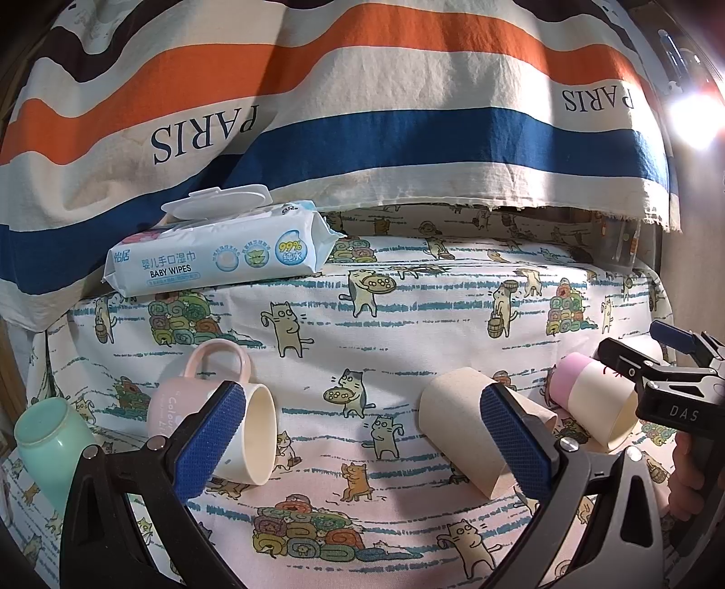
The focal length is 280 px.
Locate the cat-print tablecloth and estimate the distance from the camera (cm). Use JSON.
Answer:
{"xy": [407, 317], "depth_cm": 23.0}

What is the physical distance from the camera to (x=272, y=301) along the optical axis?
21.3 cm

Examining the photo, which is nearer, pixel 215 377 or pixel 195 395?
pixel 195 395

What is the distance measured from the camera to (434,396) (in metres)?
0.222

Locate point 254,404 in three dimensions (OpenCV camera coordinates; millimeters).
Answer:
(-92, 88, 216)

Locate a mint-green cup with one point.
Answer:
[45, 444]

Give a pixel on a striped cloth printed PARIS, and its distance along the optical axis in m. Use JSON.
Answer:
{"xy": [363, 113], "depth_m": 0.229}

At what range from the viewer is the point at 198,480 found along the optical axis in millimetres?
65

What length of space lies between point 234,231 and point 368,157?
161 mm

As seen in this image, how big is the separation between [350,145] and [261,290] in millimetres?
168

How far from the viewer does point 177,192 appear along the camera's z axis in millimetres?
223

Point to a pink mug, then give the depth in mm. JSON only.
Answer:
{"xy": [171, 402], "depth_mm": 159}

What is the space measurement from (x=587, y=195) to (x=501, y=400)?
0.354 metres

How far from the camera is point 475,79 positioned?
20.9 centimetres

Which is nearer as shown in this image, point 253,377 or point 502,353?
point 253,377

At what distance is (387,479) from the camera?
0.192 metres

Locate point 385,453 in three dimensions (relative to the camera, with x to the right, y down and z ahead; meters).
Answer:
(0.022, 0.134, 0.221)

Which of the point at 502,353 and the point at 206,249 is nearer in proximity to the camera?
the point at 206,249

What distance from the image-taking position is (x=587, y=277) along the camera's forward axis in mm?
256

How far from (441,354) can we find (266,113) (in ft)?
0.998

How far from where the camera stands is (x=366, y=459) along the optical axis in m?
0.215
